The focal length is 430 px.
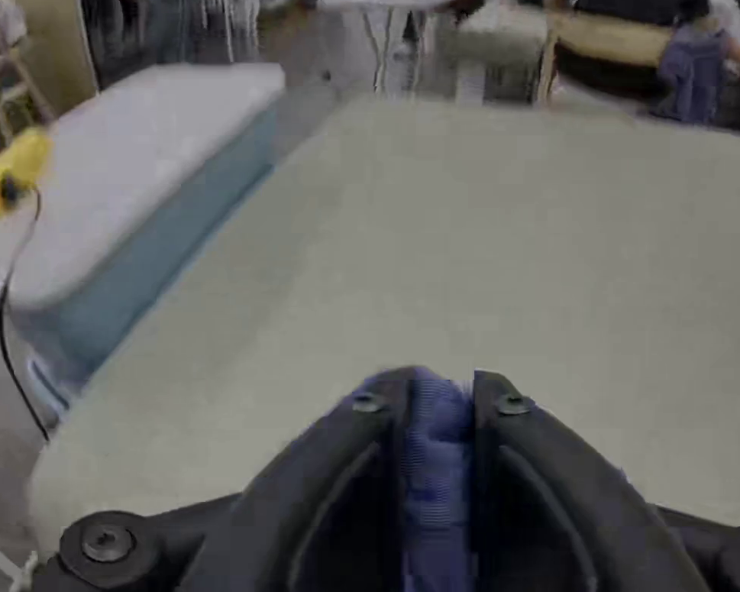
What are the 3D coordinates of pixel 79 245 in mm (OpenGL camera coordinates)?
(-318, 34, -413)

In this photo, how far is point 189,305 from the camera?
0.56m

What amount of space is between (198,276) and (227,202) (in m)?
0.16

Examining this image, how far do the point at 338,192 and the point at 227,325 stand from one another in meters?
0.31

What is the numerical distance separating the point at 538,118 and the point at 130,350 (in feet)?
3.11

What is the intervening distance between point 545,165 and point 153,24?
3.47 m

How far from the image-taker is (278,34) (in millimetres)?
4063

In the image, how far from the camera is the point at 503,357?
1.547 ft

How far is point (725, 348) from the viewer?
0.41 m

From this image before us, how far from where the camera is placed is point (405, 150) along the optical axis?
0.82 m

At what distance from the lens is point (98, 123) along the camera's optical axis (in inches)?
25.44

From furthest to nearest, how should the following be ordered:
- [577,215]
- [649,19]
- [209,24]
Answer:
1. [209,24]
2. [649,19]
3. [577,215]

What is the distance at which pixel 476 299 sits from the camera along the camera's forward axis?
1.758 ft

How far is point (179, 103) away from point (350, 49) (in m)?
3.40

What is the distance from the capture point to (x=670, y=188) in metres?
0.66

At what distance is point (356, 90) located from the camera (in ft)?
8.49

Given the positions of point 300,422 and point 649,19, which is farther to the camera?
point 649,19

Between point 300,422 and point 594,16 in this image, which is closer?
point 300,422

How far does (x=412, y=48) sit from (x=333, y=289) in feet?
11.32

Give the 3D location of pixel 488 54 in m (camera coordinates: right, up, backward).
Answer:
(0.542, 1.131, -1.769)

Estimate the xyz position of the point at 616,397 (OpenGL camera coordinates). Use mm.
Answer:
(253, -122, -412)

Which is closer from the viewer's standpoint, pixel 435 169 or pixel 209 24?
pixel 435 169

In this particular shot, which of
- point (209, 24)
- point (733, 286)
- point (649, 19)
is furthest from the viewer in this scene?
point (209, 24)
